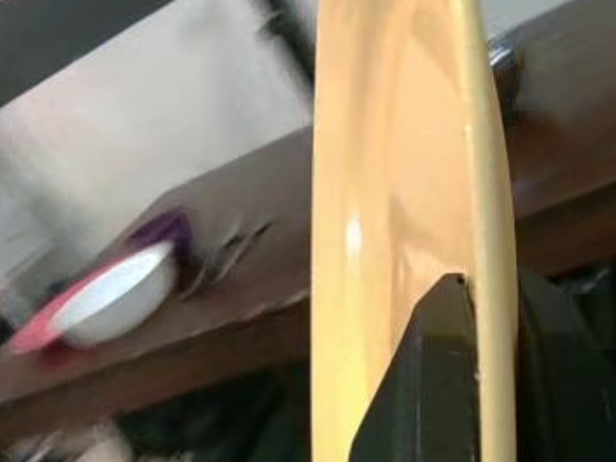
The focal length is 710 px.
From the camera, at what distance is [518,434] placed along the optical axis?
0.238ft

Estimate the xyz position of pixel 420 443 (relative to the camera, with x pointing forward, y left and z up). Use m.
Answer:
(0.068, -0.011, -0.021)

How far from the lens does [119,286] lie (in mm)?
898

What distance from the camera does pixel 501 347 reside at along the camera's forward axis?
0.233ft

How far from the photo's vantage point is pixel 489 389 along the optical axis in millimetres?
70

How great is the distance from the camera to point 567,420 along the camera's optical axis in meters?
0.068

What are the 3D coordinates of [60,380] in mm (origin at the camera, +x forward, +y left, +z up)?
(853, 277, -168)

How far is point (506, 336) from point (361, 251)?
0.438 ft

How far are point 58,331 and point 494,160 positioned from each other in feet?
2.916

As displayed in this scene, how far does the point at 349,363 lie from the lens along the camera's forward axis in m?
0.204

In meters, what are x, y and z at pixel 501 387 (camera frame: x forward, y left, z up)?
(0.070, -0.020, -0.016)

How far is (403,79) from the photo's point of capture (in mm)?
163

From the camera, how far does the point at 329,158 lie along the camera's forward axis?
21.2cm

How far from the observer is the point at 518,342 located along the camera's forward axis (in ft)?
0.260
